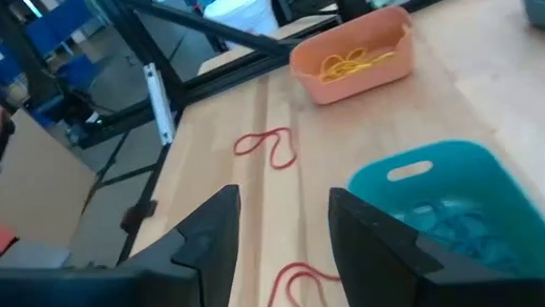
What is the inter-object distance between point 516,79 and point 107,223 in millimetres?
2092

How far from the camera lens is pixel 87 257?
1.833 m

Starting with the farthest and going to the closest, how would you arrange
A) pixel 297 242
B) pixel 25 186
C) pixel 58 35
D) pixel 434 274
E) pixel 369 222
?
pixel 58 35, pixel 25 186, pixel 297 242, pixel 369 222, pixel 434 274

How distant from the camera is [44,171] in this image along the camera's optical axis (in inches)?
83.80

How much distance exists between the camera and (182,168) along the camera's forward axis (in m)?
0.507

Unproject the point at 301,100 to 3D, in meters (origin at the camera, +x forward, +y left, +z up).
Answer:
(0.501, -0.042, 0.078)

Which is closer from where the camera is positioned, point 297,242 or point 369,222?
point 369,222

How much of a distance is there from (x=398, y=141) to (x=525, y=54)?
0.556 feet

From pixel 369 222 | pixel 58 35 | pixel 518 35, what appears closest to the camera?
pixel 369 222

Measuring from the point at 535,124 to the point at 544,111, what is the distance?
0.73 inches

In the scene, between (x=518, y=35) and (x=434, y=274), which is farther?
(x=518, y=35)

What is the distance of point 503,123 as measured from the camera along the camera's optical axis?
0.325m

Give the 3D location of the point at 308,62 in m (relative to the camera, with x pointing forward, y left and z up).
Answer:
(0.498, -0.052, 0.133)

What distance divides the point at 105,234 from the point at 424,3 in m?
1.953

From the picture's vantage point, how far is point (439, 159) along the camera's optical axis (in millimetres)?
268

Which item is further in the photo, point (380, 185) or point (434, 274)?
point (380, 185)

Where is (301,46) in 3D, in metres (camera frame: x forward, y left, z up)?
(0.489, -0.042, 0.154)

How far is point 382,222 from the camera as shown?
0.081m

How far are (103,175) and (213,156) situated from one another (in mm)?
2327

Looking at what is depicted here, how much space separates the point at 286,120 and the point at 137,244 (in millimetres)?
257

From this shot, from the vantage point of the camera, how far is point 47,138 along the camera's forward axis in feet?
7.496

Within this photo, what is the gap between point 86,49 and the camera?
3702 millimetres

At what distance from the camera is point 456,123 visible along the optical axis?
1.145 ft
